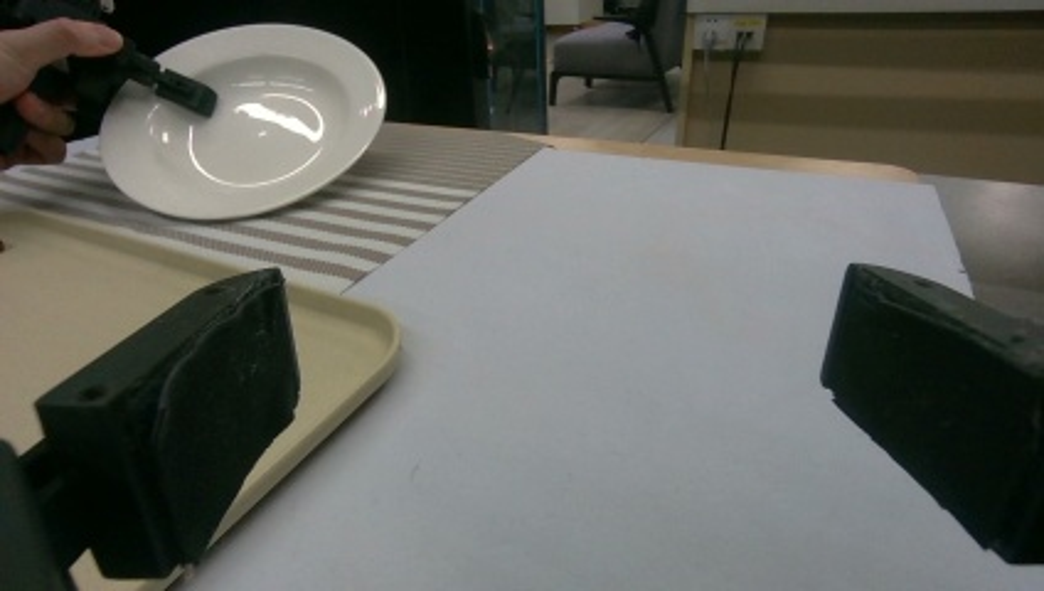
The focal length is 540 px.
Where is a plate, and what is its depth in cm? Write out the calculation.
Position in the image: (240, 116)
Opposite edges: (104, 160), (383, 81)
Size in the image = sqrt((383 - 104)^2 + (160 - 81)^2) = 290 px
Physical size: about 21.6 cm
Distance = focal length * physical size / size in the image = 540 * 21.6 / 290 = 40.2 cm
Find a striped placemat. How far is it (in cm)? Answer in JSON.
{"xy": [407, 195], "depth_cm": 39.7}
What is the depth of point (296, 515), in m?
0.169
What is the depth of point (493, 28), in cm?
168.8
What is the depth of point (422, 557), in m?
0.155
